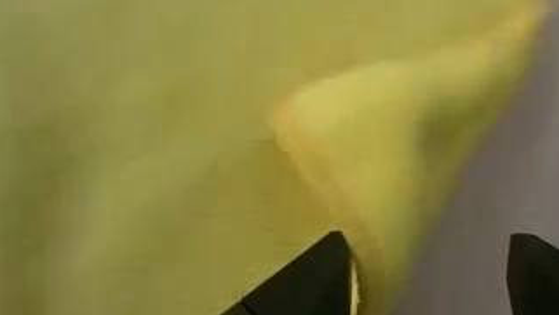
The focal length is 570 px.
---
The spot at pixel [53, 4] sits 12.2 cm from the camera.
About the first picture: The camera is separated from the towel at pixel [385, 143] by 13.9 cm.
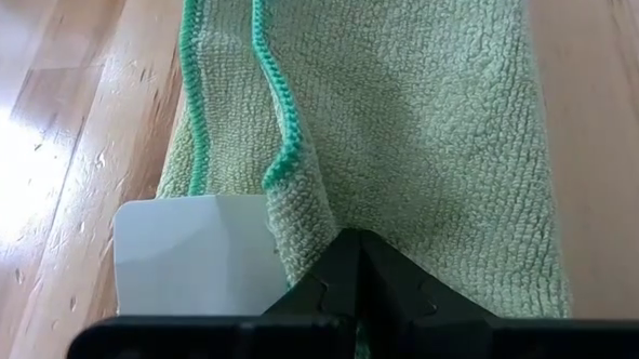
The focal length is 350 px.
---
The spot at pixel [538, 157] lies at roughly 10.6 cm from the camera.
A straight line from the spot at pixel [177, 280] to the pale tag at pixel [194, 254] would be 0.9 cm long.
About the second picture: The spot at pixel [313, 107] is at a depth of 12.6 cm.
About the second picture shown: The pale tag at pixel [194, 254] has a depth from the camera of 11.0 cm.
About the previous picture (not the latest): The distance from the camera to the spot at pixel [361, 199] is 13.6 cm.
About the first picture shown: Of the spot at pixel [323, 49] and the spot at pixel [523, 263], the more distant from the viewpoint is the spot at pixel [323, 49].
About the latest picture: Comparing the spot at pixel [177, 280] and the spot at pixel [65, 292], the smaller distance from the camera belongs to the spot at pixel [177, 280].
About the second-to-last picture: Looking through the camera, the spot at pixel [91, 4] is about 12.4 cm away.
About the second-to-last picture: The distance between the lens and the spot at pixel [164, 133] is 12.7 cm.
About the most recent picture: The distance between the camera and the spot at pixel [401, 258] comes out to 8.1 cm.
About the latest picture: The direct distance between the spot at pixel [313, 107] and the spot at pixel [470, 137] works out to 5.5 cm.
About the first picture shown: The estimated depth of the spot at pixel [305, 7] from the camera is 13.9 cm.
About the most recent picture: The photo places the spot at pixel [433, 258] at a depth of 10.5 cm.
